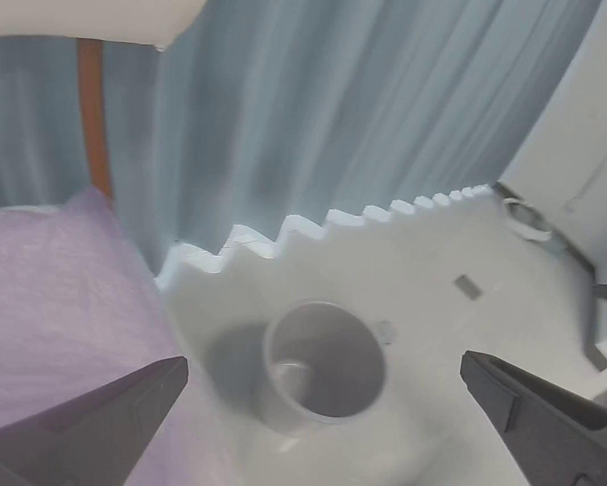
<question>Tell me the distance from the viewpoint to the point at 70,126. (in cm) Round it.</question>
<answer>about 42 cm</answer>
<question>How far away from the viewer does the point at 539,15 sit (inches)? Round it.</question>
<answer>about 30 in</answer>
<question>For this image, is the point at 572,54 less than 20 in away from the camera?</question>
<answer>no</answer>
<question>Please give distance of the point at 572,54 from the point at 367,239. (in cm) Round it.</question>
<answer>about 190 cm</answer>
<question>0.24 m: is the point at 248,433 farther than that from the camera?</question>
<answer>yes</answer>
